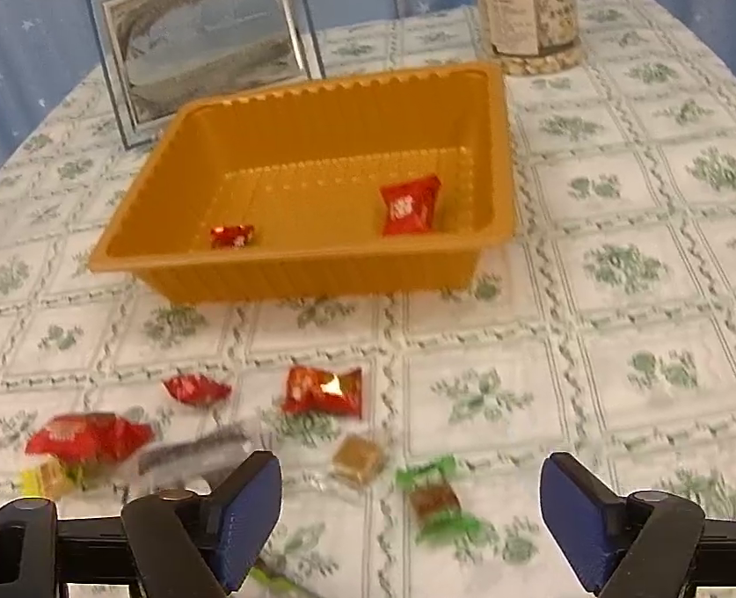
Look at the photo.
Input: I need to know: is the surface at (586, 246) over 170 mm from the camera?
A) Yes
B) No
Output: A)
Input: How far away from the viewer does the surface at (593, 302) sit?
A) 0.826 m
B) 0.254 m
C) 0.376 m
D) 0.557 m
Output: C)
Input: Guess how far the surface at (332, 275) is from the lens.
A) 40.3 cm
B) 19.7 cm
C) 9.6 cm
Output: A)
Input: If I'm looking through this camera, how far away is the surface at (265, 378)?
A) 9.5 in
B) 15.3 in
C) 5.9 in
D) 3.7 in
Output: B)
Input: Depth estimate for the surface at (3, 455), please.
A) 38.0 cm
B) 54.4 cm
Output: A)
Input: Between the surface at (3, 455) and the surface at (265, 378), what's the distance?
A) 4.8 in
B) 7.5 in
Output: B)
